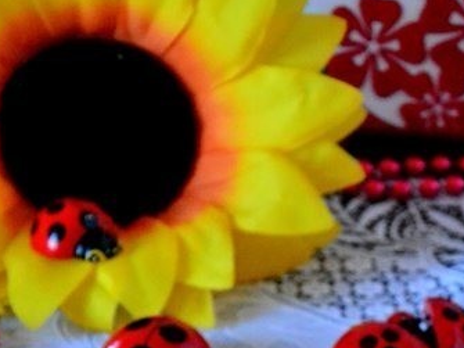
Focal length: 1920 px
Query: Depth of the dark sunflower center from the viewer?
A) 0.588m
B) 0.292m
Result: A
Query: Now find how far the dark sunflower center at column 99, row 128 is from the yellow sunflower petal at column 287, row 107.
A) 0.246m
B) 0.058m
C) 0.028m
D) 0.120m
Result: B
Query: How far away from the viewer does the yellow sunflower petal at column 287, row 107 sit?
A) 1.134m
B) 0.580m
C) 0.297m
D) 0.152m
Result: B
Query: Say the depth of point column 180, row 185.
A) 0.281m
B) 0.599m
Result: B
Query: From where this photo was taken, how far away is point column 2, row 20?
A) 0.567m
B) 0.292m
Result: A
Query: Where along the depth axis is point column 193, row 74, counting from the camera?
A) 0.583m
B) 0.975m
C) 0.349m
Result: A
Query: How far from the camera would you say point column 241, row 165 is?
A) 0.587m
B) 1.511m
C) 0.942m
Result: A
